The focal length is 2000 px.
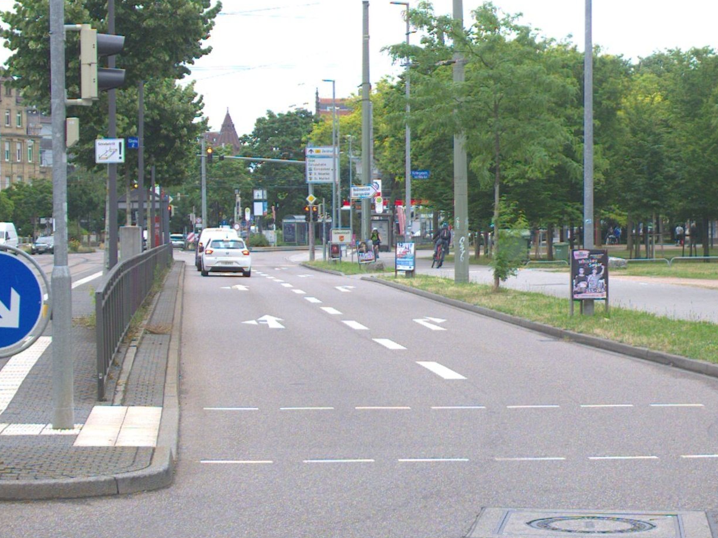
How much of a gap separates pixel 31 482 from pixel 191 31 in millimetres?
17792

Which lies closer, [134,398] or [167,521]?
[167,521]

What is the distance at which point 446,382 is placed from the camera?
20507 mm

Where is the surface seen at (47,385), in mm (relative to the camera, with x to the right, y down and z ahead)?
(-2978, 1104, 19223)

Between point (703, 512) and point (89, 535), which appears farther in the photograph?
point (703, 512)

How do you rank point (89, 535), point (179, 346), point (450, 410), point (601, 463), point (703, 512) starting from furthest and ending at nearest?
point (179, 346), point (450, 410), point (601, 463), point (703, 512), point (89, 535)

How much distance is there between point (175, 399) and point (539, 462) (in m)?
5.36

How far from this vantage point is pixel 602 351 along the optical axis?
26.2 m

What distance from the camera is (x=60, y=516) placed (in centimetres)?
1103

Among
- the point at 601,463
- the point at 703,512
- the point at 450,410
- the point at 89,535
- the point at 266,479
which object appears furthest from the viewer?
the point at 450,410

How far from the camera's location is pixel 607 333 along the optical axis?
96.8ft

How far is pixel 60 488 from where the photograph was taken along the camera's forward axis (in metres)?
11.6

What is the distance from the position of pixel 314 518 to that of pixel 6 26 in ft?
62.2

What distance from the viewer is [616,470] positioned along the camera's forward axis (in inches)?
531

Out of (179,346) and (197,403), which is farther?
(179,346)

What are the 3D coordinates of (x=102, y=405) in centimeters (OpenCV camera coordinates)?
(-224, 118, 1757)

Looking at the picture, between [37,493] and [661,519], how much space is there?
3623mm

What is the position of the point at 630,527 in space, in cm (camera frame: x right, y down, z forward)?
(148, 140, 1085)

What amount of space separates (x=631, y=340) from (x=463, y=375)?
263 inches

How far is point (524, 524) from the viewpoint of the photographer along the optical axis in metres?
10.8

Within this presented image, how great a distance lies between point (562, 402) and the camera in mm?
18411

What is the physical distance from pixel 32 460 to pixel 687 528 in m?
4.08

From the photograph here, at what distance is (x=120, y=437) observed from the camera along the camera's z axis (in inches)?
593
